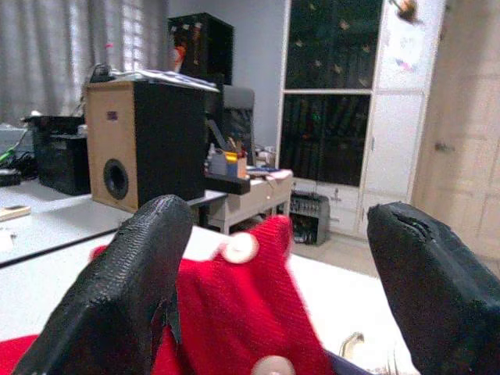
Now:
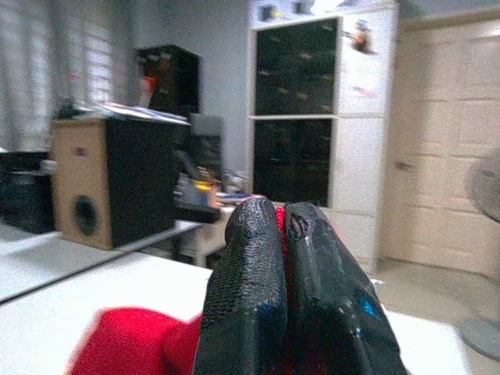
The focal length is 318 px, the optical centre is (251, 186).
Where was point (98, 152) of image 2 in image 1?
[129, 116]
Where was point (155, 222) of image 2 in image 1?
[183, 189]
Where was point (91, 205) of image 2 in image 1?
[120, 169]
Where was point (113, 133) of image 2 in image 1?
[143, 97]
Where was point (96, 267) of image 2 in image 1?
hidden
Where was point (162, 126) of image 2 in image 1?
[191, 92]
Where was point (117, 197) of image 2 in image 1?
[146, 162]
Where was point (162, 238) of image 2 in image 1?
[189, 206]
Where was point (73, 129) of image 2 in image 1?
[104, 92]
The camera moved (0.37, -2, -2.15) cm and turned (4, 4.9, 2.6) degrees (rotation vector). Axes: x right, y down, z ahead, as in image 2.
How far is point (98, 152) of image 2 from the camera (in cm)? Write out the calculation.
In image 1: (129, 116)
Lens distortion: small
With the camera's turn undone = (129, 116) rotated by (-4, -4.9, -2.6) degrees = (96, 143)
Disparity in y = 143 - 152 = -9 px, too small to triangulate
Depth by eye ≈ 80.2 cm
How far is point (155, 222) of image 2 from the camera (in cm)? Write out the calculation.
In image 1: (183, 189)
Lens distortion: small
With the camera's turn undone = (183, 189) rotated by (-4, -4.9, -2.6) degrees = (154, 215)
Disparity in y = 215 - 222 = -7 px, too small to triangulate
Depth by eye ≈ 94.2 cm
